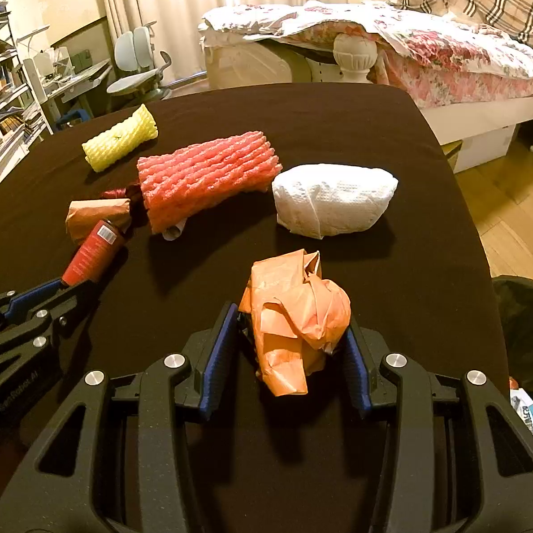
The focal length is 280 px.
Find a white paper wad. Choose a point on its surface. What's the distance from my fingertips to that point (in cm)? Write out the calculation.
Where the fingertips would meet: at (289, 316), depth ≈ 12.9 cm
White paper wad: at (331, 202), depth ≈ 13.5 cm
Forward = object depth − fingertip depth = 13.5 − 12.9 = 0.6 cm
Right of the fingertips ≈ 2.1 cm
Down from the fingertips ≈ -5.5 cm
Straight-line distance = √(forward² + right² + down²) = √(0.6² + 2.1² + (-5.5)²) = 5.9 cm
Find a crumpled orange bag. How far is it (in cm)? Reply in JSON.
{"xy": [300, 323], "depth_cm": 8.6}
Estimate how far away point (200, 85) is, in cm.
222.7
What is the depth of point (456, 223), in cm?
14.9
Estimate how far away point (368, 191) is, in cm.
13.2
